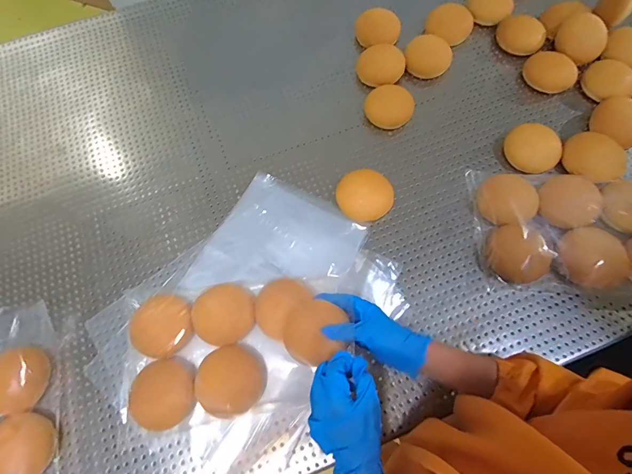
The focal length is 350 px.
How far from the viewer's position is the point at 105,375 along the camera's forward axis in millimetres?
555

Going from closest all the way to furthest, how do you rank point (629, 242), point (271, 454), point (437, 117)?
point (271, 454)
point (629, 242)
point (437, 117)

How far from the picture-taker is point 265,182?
26.31 inches

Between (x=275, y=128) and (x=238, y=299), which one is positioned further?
(x=275, y=128)

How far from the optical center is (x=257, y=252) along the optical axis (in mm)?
617

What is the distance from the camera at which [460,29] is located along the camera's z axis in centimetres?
76.9

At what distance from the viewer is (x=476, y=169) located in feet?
2.168

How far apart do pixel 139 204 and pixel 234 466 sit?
1.548 feet

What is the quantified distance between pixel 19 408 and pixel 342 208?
593 millimetres

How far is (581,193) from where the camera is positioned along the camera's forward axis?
584 millimetres

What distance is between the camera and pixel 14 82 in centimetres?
78.1

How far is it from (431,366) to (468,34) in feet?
2.355

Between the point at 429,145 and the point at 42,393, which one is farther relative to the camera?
the point at 429,145

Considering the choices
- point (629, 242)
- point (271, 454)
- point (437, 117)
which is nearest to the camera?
point (271, 454)

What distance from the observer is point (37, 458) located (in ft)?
1.666

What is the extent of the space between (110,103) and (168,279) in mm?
429

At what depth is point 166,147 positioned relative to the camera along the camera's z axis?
0.707 metres

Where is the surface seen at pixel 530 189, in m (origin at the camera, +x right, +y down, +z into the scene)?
(0.364, -0.081, 0.595)

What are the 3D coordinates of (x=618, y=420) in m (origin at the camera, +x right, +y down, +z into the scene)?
(0.222, 0.135, 0.257)

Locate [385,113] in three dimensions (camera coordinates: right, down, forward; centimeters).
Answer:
(13.7, -24.5, 69.4)

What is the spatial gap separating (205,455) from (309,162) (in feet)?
1.712

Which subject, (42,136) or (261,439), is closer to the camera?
(261,439)

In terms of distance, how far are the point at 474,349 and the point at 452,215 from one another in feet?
0.757
